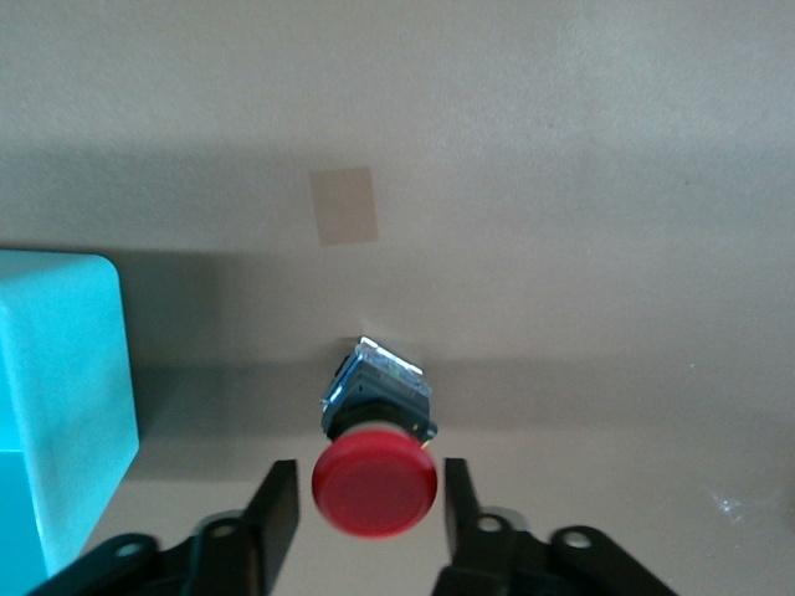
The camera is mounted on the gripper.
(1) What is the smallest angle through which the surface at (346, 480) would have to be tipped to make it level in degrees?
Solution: 2
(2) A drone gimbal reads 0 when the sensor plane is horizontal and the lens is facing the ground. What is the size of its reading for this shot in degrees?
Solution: 17
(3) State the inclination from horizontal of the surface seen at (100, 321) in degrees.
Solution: 85
